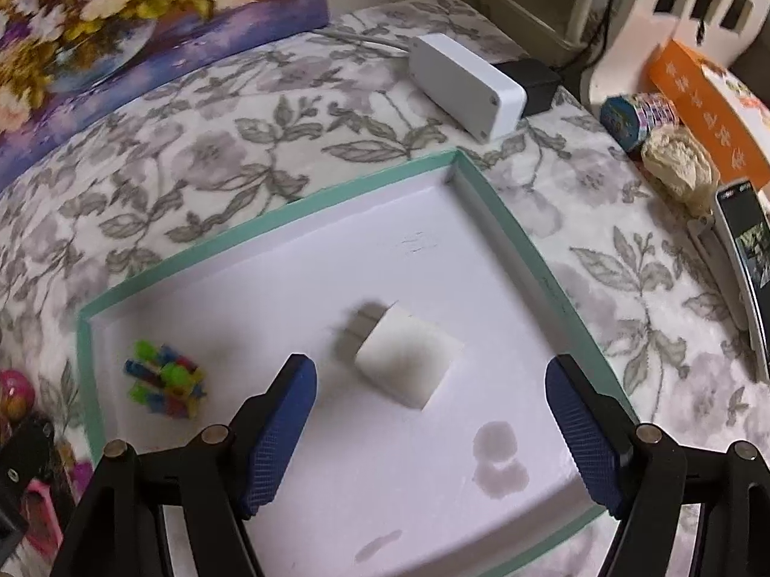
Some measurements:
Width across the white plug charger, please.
1.7 inches
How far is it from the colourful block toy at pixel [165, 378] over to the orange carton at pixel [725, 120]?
18.8 inches
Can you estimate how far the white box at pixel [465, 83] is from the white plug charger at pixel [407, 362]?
8.3 inches
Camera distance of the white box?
10.3 inches
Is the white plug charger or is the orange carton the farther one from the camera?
The orange carton
